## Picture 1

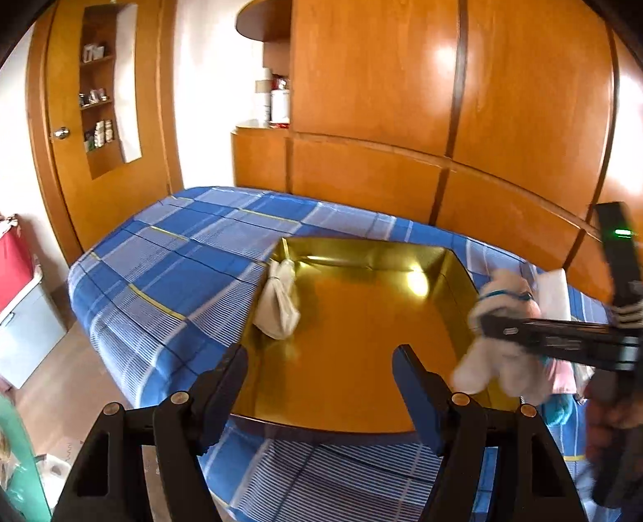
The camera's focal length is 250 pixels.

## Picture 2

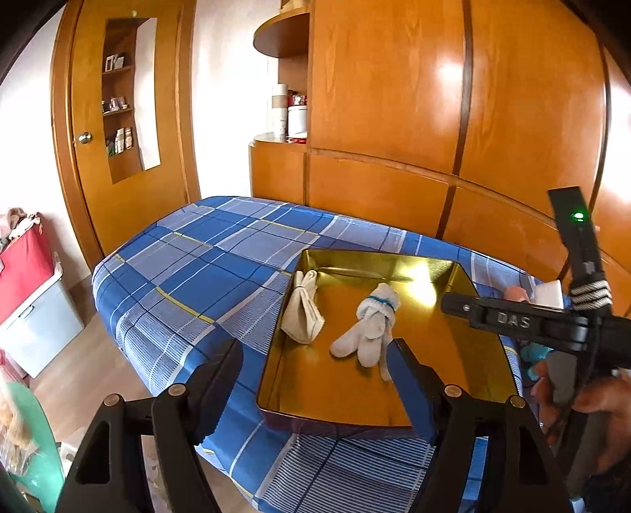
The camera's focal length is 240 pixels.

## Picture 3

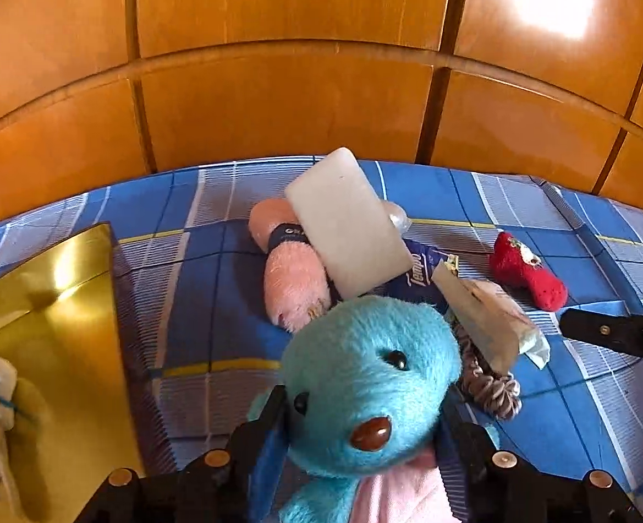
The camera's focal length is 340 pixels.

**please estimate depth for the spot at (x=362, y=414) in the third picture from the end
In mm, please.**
The spot at (x=362, y=414) in the third picture from the end is at a depth of 208 millimeters.

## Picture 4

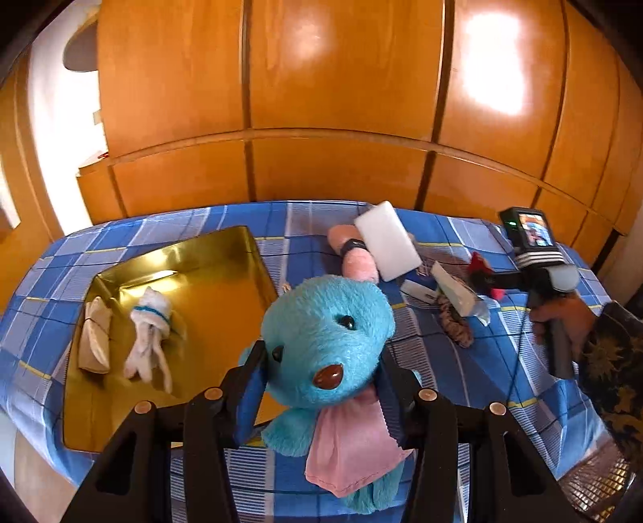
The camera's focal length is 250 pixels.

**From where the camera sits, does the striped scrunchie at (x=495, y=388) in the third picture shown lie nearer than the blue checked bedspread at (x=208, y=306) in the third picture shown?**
Yes.

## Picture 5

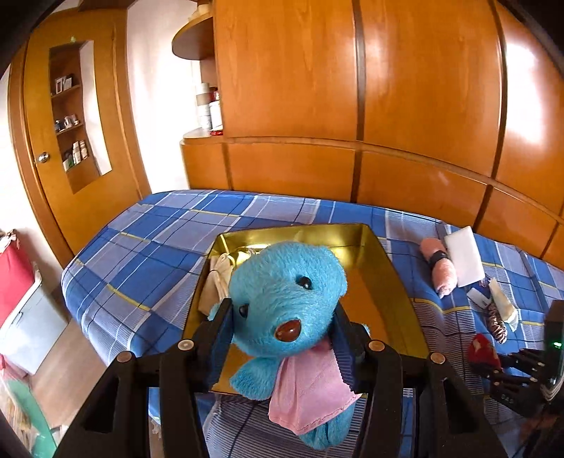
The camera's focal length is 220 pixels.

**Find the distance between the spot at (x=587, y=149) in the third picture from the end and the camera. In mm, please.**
The camera sees the spot at (x=587, y=149) in the third picture from the end at a depth of 423 millimeters.

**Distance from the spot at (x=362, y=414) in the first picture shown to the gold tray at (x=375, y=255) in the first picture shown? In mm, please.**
The spot at (x=362, y=414) in the first picture shown lies at a distance from the gold tray at (x=375, y=255) in the first picture shown of about 234 millimeters.

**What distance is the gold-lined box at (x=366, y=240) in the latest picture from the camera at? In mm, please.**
Along the camera's viewing axis, the gold-lined box at (x=366, y=240) in the latest picture is 361 millimeters out.

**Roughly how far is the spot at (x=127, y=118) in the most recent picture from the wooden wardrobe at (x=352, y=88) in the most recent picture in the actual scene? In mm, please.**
The real-world distance between the spot at (x=127, y=118) in the most recent picture and the wooden wardrobe at (x=352, y=88) in the most recent picture is approximately 1673 millimeters.

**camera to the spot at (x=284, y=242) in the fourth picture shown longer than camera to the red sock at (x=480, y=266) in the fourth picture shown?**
Yes.

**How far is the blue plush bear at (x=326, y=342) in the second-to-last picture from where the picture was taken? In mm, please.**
From the look of it, the blue plush bear at (x=326, y=342) in the second-to-last picture is 94 millimeters from the camera.

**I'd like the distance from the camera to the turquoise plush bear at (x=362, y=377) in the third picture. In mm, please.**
The turquoise plush bear at (x=362, y=377) in the third picture is at a depth of 92 millimeters.

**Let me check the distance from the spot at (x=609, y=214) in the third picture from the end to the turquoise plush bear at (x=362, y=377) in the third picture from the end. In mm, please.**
Taking depth into account, the spot at (x=609, y=214) in the third picture from the end and the turquoise plush bear at (x=362, y=377) in the third picture from the end are 568 millimeters apart.

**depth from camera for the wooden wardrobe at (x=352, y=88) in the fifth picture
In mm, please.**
From where the picture was taken, the wooden wardrobe at (x=352, y=88) in the fifth picture is about 366 millimeters away.

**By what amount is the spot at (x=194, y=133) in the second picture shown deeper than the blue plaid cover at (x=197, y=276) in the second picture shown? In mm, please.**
Compared with the blue plaid cover at (x=197, y=276) in the second picture shown, the spot at (x=194, y=133) in the second picture shown is farther from the lens by 1052 millimeters.

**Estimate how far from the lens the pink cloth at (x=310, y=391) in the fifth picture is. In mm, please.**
Seen from the camera, the pink cloth at (x=310, y=391) in the fifth picture lies at a depth of 100 millimeters.

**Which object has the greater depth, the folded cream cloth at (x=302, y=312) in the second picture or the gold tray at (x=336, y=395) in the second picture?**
Seen from the camera, of the folded cream cloth at (x=302, y=312) in the second picture and the gold tray at (x=336, y=395) in the second picture the further one is the folded cream cloth.

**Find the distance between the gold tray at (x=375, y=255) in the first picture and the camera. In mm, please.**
The z-distance from the camera to the gold tray at (x=375, y=255) in the first picture is 379 millimeters.

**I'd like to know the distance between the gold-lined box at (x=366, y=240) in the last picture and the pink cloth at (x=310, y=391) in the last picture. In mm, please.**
Measured point to point, the gold-lined box at (x=366, y=240) in the last picture and the pink cloth at (x=310, y=391) in the last picture are 308 millimeters apart.

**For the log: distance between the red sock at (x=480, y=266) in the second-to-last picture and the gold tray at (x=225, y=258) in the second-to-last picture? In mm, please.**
The Euclidean distance from the red sock at (x=480, y=266) in the second-to-last picture to the gold tray at (x=225, y=258) in the second-to-last picture measures 378 millimeters.

